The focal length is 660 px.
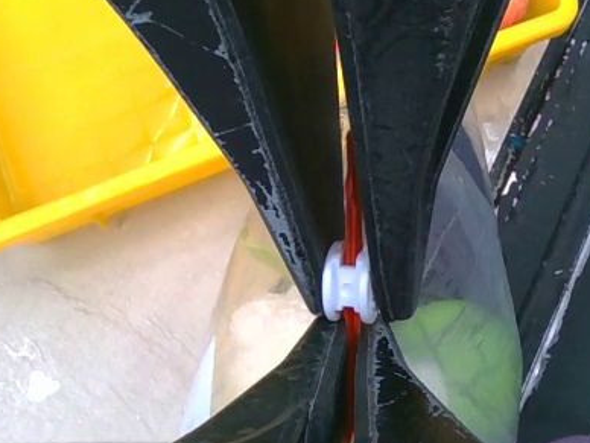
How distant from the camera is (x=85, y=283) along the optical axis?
0.409 m

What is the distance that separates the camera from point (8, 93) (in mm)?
436

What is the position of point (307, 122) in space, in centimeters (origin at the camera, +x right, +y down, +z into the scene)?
(0.3, -1.7, 11.6)

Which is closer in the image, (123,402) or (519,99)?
(123,402)

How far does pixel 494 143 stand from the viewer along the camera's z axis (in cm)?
41.8

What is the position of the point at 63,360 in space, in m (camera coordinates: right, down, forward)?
(-0.131, 0.079, 0.399)

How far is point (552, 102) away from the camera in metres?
0.421

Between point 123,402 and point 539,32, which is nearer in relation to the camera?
point 539,32

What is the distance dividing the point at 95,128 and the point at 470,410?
0.953 feet

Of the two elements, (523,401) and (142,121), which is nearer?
(523,401)

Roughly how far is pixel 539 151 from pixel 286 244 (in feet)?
1.099

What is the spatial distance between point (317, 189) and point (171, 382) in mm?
299

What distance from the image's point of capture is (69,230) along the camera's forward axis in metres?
0.414

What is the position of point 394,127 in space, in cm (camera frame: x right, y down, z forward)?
(1.5, -1.4, 9.4)

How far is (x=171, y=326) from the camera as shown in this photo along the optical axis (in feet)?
1.315

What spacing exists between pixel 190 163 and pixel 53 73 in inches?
5.61

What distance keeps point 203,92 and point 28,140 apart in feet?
1.190

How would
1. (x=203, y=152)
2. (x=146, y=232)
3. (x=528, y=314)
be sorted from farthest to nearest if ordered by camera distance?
(x=146, y=232)
(x=528, y=314)
(x=203, y=152)

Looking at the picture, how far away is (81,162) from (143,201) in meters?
0.046

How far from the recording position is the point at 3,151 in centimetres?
42.7

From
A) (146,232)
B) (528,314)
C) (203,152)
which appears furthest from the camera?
(146,232)

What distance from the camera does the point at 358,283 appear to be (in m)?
0.125

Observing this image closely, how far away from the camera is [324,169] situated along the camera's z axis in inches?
4.89
